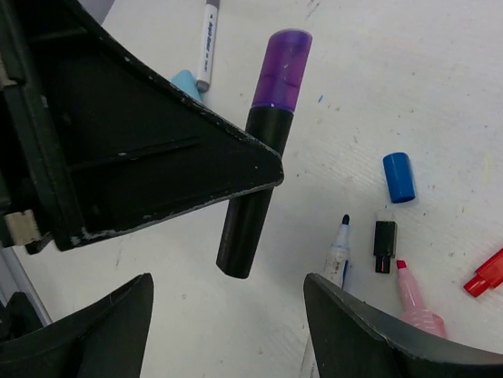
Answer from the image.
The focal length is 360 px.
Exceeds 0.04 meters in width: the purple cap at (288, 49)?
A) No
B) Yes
A
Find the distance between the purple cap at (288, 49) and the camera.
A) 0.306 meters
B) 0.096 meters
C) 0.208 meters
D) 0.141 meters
D
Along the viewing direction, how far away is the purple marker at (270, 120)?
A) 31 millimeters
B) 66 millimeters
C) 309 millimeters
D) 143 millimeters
D
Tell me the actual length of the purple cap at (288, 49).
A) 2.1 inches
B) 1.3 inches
B
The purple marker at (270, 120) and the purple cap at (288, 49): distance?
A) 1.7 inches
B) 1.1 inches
B
